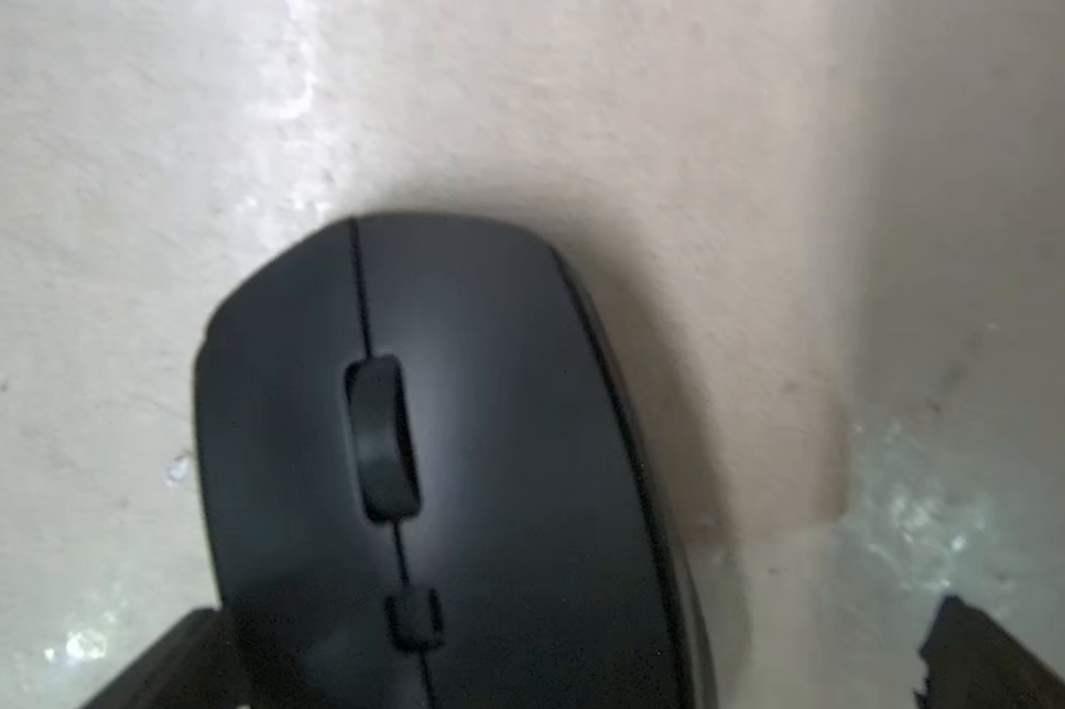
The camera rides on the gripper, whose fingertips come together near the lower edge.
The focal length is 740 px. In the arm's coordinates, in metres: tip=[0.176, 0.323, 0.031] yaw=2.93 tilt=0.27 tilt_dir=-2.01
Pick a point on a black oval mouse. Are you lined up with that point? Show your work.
Black oval mouse: at (453, 576)
Where the gripper would land: (587, 671)
Gap right in the picture ≈ -0.016 m
Gap up in the picture ≈ 0.016 m
Picture right, in the arm's axes = (cos(yaw), sin(yaw)) = (cos(2.93), sin(2.93)) = (-0.978, 0.210)
Picture up, in the arm's axes = (-sin(yaw), cos(yaw)) = (-0.210, -0.978)
Move = gap right × picture right + gap up × picture up = -0.016 × (-0.978, 0.210) + 0.016 × (-0.210, -0.978) = (0.012, -0.019) m
Goal = tip + move = (0.176, 0.323) + (0.012, -0.019) = (0.188, 0.304) m
Distance to move = √(0.012² + (-0.019)²) = 0.022 m
Lined up (within 0.02 m)? 0.022 ≥ 0.02, so no
